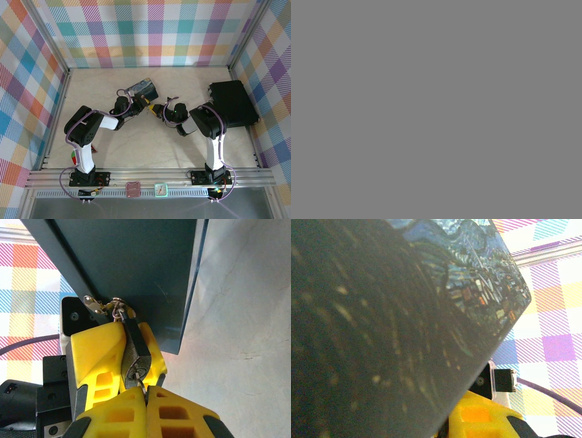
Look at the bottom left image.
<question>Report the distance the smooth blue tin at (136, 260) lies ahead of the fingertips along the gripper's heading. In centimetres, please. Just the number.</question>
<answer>1.7</answer>
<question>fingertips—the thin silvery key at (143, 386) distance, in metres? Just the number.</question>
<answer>0.007</answer>
